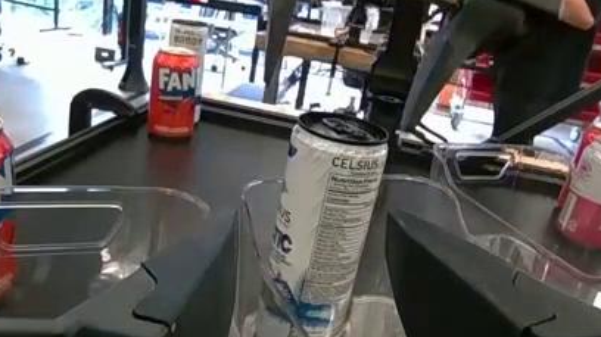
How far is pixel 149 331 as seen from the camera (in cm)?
5.5

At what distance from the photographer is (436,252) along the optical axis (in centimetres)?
8.4

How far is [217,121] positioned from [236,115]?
0.144 ft

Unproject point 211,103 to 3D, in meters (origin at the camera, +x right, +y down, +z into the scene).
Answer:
(-0.178, -0.129, 0.937)

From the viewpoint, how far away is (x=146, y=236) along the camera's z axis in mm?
332

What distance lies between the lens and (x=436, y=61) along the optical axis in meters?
0.270

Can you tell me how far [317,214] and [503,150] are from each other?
550 mm

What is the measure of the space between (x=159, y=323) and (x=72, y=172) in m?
0.613

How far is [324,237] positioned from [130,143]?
0.499 m

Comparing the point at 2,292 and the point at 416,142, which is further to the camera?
the point at 416,142

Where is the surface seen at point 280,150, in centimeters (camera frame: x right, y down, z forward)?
(-3.6, -3.2, 84.0)

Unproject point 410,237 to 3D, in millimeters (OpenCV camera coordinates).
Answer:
(20, 13, 91)

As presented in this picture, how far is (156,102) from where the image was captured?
74.4 cm

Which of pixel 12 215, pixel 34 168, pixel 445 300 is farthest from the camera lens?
pixel 34 168

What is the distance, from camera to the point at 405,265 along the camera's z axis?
9.4 cm

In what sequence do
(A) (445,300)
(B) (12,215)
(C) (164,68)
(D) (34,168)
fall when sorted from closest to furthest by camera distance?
1. (A) (445,300)
2. (B) (12,215)
3. (D) (34,168)
4. (C) (164,68)

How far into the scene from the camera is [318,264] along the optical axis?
33.7 centimetres

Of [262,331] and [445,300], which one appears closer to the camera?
[445,300]

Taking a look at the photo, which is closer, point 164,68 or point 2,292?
point 2,292

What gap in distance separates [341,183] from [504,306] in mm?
256

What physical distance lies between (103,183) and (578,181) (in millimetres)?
636

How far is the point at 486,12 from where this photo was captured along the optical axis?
256 mm

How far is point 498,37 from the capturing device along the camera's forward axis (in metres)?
0.260
